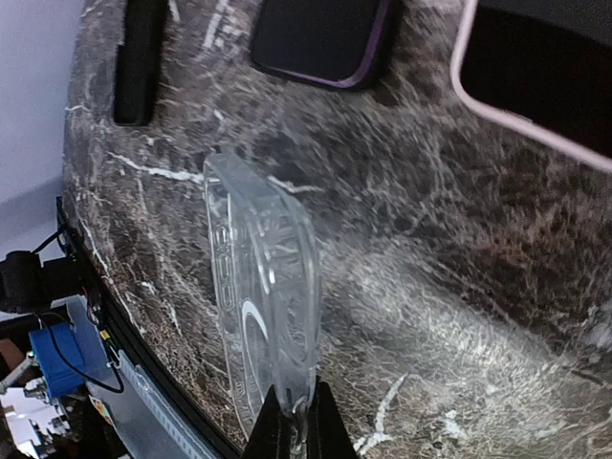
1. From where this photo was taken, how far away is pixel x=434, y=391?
The depth of pixel x=434, y=391 is 0.130 metres.
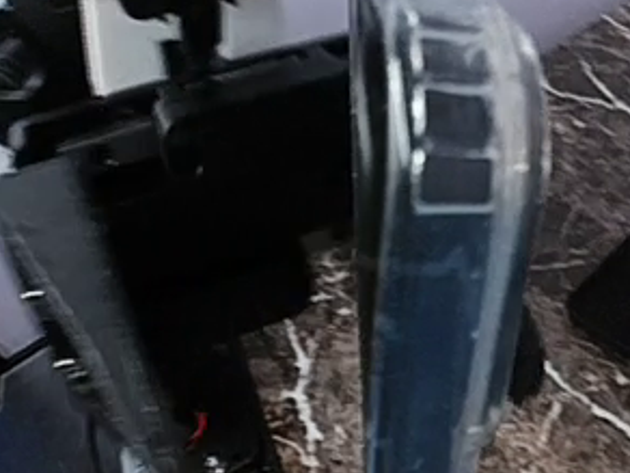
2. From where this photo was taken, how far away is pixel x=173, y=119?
The depth of pixel x=173, y=119 is 0.161 metres.
